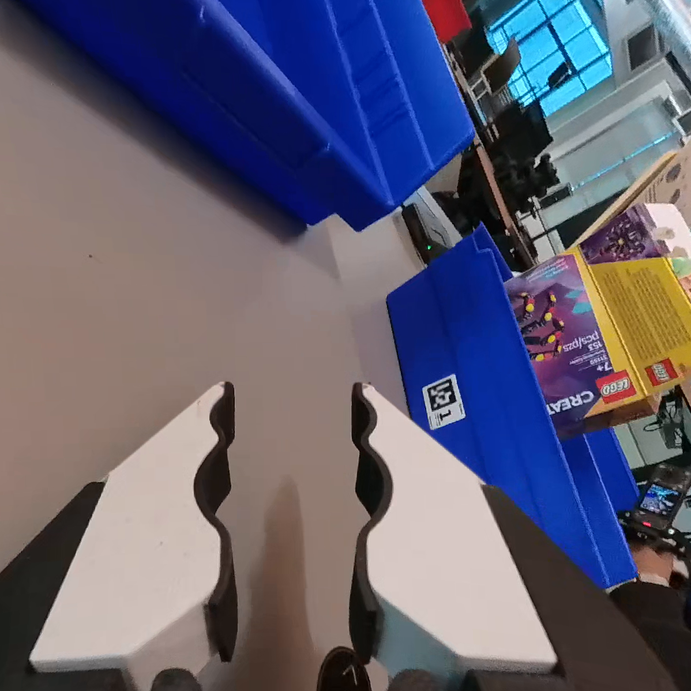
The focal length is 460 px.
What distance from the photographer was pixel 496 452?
13.40 inches

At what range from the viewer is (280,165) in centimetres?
24.2

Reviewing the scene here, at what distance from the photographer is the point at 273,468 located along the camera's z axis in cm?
17.7

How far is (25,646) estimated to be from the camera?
0.171 ft

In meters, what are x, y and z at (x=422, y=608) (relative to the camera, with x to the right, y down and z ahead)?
(0.011, 0.039, 0.064)

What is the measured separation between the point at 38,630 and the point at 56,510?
0.176ft

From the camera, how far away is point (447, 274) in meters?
0.439

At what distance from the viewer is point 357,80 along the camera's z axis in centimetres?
33.3

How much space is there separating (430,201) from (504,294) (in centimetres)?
59.0

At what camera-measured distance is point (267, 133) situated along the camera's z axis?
0.751 feet

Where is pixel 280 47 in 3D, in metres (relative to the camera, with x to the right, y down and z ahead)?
(-0.051, -0.212, 0.382)

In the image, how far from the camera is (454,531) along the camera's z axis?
7.9 cm

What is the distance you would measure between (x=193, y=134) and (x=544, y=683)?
0.247 meters

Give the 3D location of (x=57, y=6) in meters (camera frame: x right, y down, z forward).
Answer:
(-0.104, -0.118, 0.179)

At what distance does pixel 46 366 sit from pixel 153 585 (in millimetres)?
81

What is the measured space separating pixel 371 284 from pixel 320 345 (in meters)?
0.212

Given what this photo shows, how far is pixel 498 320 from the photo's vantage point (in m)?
0.383
